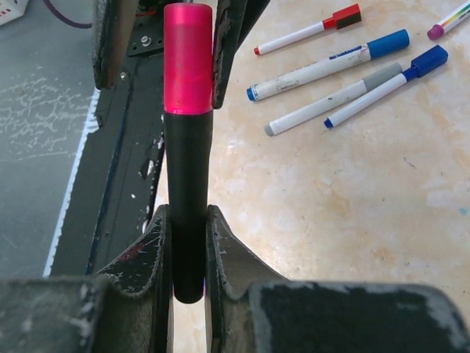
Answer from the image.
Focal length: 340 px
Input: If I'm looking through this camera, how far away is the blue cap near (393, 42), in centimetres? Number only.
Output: 28
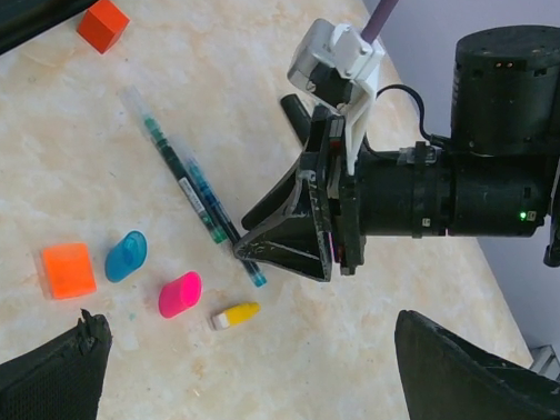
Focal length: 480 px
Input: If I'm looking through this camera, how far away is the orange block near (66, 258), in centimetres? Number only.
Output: 29
